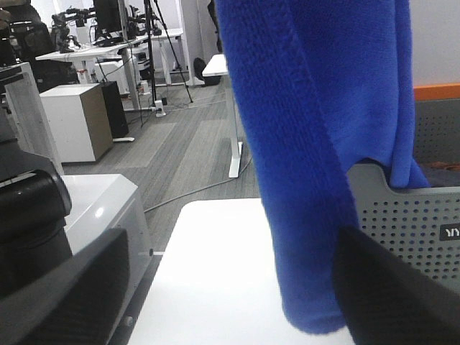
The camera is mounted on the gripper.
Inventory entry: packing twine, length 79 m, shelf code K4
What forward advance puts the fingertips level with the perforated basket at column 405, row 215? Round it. 21 centimeters.
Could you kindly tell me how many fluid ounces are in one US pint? 16 US fluid ounces
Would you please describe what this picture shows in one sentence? A blue cloth hangs over a white surface beside a grey perforated basket, with dark gripper fingers blurred in the foreground and a room with a grey floor behind.
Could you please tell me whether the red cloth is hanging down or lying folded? It's hanging down, but it's blue.
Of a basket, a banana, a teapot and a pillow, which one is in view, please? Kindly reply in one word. Basket
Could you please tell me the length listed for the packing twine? 79 m
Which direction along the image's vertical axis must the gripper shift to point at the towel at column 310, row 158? Up.
